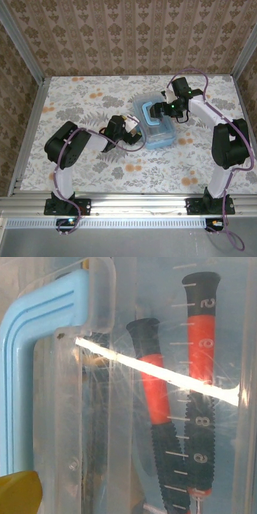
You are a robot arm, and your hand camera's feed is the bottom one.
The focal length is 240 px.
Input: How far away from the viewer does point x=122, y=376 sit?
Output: 0.126 metres
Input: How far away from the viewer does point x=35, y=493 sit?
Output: 0.094 metres
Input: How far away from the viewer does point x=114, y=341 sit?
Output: 0.127 metres
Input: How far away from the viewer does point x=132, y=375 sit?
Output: 0.124 metres
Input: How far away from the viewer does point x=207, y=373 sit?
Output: 0.108 metres
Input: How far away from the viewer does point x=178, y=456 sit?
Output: 0.114 metres
